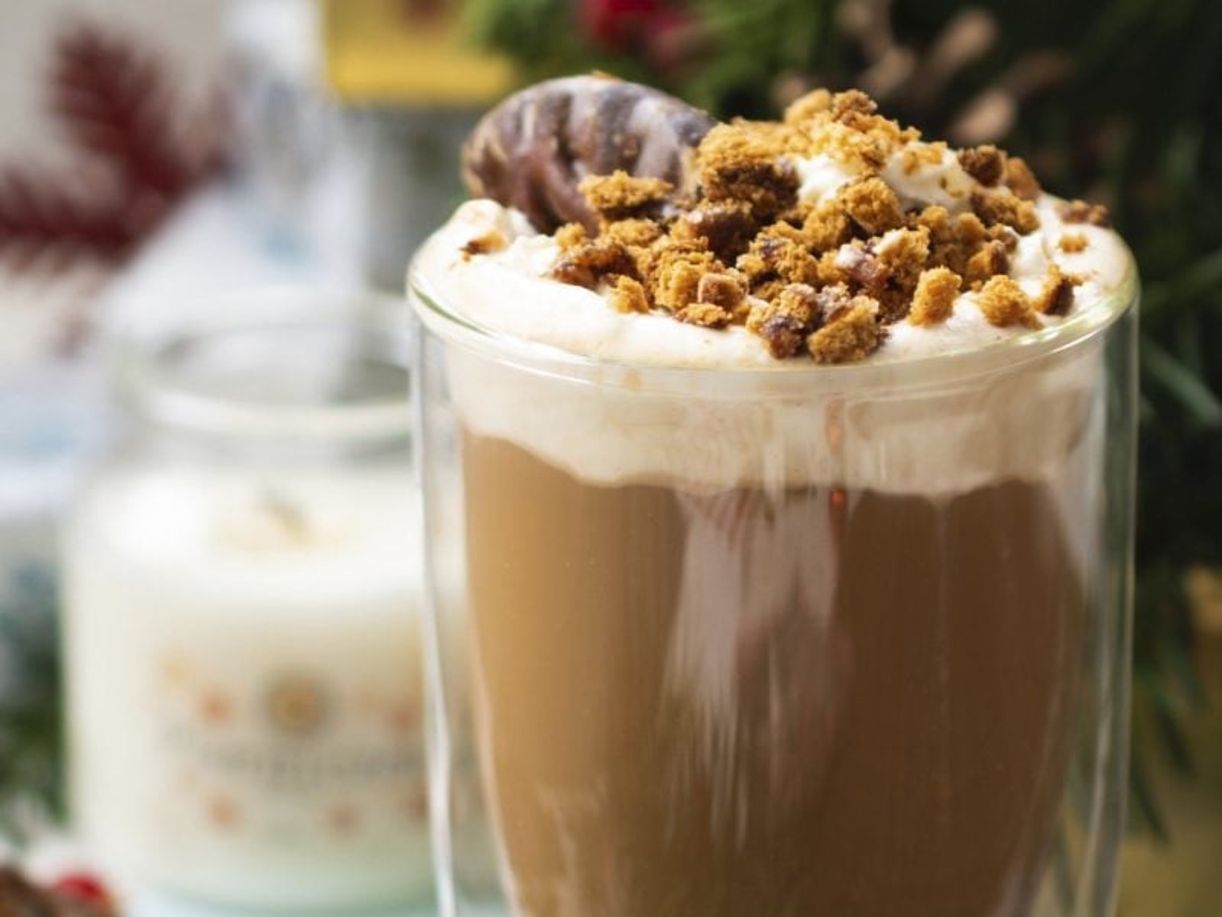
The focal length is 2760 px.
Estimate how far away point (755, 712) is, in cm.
32.3
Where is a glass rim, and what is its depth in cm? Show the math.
Location: (769, 375)
Opposite edges: (420, 320), (1117, 320)
Size in the image = 1117 - 420 = 697 px
True size ≈ 7.9 cm
Distance = focal length · true size / size in the image = 2760 · 7.9 / 697 = 31.3 cm
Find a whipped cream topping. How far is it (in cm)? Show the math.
Location: (764, 390)
Opposite edges: (446, 359), (1100, 372)
Size in the image = √((1100 - 446)² + (372 - 359)²) = 654 px
True size ≈ 7.5 cm
Distance = focal length · true size / size in the image = 2760 · 7.5 / 654 = 31.7 cm
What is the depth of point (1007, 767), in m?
0.34
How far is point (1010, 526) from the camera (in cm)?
32.5
